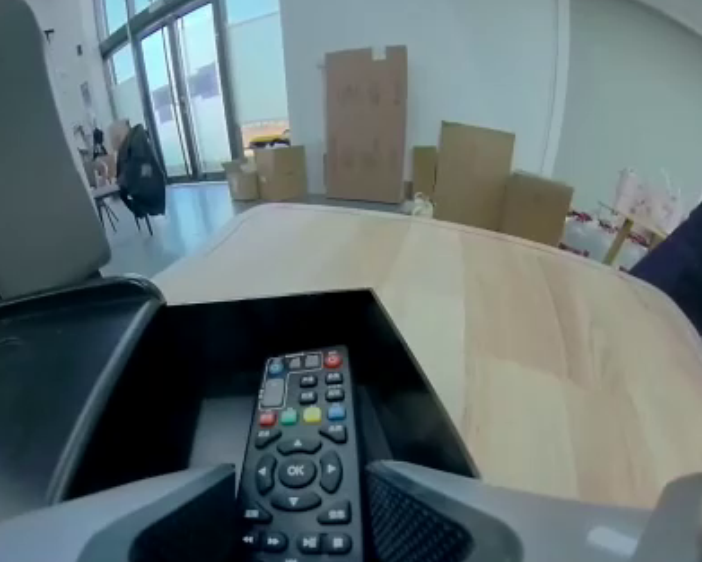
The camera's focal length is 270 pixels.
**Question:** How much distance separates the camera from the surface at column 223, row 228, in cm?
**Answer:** 42 centimeters

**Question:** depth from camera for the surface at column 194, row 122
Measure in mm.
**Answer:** 3055 millimeters

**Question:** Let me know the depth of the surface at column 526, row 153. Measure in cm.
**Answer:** 208 centimeters

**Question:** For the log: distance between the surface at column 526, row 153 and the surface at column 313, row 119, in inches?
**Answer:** 74 inches

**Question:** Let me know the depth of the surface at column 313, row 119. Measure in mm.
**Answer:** 2482 millimeters

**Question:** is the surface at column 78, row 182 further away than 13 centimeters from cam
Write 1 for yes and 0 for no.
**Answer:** 1

